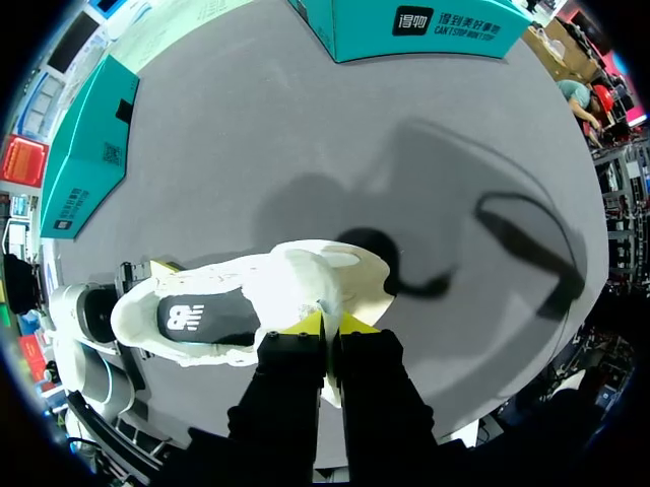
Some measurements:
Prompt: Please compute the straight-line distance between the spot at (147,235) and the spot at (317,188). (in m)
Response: 0.264

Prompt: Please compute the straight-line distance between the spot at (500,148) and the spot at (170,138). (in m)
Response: 0.484

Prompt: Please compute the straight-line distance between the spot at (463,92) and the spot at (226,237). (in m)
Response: 0.376

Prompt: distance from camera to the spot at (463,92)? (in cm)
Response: 21.7

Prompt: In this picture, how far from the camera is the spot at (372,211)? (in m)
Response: 0.220

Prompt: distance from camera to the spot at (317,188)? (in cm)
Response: 22.4

